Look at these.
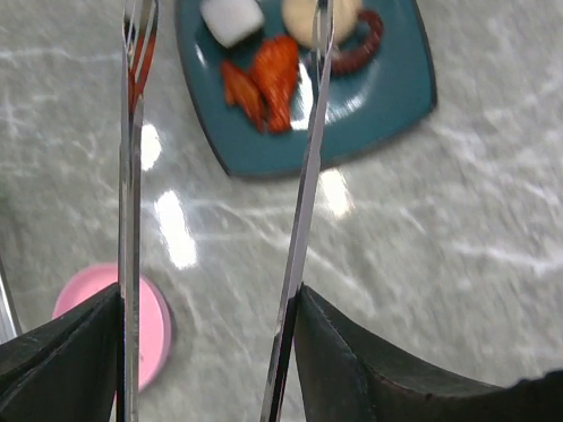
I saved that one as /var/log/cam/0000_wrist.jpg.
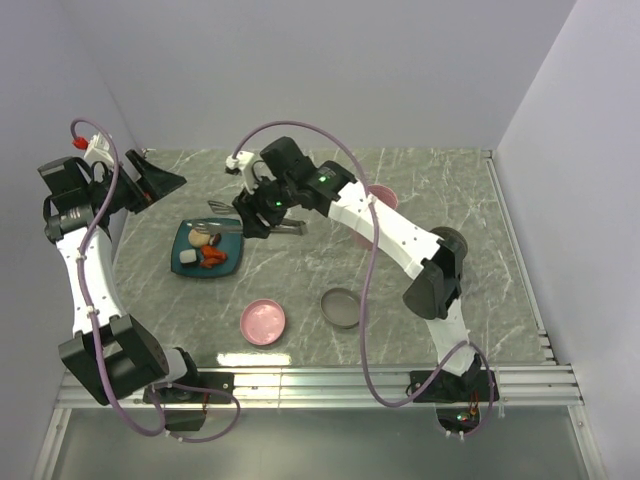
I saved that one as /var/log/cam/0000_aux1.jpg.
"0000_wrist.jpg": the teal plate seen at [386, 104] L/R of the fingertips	right
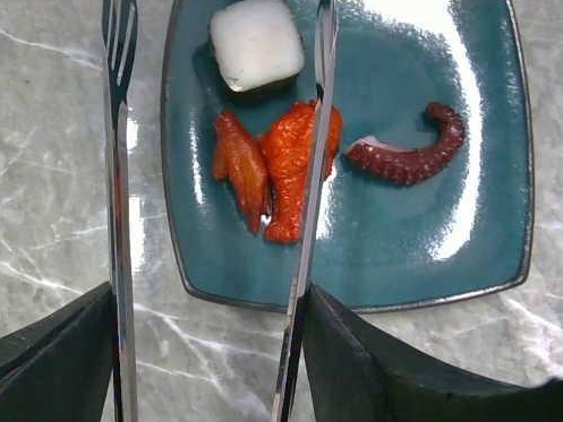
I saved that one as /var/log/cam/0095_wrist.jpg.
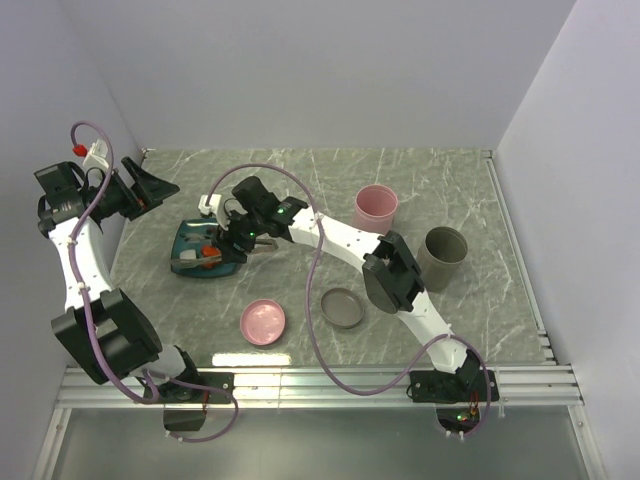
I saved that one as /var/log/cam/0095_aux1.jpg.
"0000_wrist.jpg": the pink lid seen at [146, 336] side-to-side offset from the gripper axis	left: 6.2 cm
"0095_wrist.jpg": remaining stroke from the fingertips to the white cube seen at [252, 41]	12.8 cm
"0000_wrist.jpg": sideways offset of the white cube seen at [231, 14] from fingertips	right: 0.8 cm
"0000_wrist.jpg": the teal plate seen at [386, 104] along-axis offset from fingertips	21.7 cm
